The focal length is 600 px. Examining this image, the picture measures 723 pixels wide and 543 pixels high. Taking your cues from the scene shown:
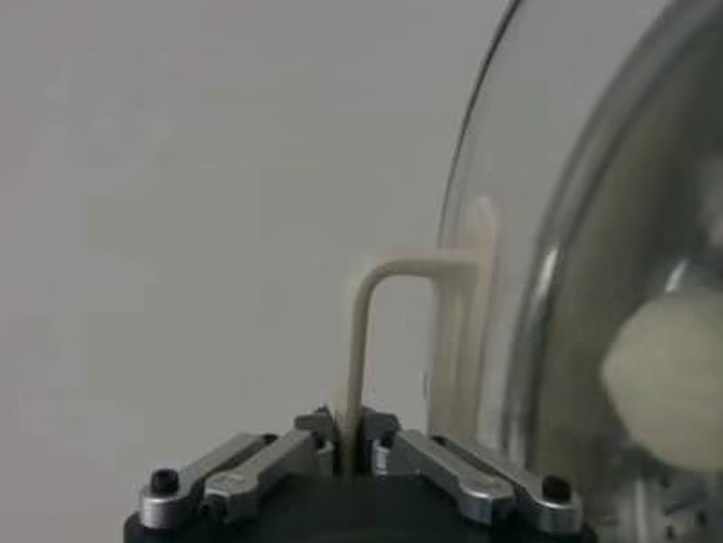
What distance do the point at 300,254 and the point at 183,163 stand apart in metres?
0.12

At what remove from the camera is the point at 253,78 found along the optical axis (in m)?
0.47

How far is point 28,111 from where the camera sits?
0.47 m

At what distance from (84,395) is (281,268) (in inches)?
8.23

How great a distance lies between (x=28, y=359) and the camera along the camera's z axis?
49.9 centimetres

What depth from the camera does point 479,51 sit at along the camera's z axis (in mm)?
488

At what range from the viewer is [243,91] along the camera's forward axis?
1.555ft

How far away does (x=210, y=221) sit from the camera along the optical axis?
0.49m

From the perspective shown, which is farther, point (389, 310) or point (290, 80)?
point (389, 310)

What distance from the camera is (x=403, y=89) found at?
48.7cm

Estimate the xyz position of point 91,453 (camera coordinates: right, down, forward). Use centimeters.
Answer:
(-24.3, 16.3, 51.5)

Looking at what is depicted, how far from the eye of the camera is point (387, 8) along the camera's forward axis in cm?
47.4

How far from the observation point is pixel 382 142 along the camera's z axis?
1.619 ft

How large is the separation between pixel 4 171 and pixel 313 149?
258mm

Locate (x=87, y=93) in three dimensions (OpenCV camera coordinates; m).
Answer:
(-0.221, -0.144, 0.464)

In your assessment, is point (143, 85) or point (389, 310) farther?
point (389, 310)

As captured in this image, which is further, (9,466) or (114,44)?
(9,466)

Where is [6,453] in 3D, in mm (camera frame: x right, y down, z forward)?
(-320, 164, 511)

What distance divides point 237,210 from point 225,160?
43 mm

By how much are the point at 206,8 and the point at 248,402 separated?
32.9cm

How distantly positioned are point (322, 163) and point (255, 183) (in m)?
0.06
